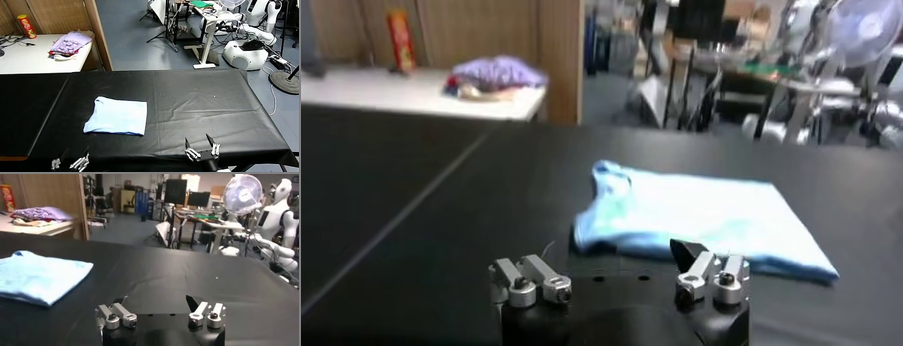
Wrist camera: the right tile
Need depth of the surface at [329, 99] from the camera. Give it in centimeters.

79.3

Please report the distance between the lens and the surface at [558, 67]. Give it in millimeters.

1235

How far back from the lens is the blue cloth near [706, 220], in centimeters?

40.2

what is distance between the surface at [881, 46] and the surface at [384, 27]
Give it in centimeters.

224.3

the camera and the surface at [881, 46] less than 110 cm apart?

No

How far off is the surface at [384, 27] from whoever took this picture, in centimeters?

132.0

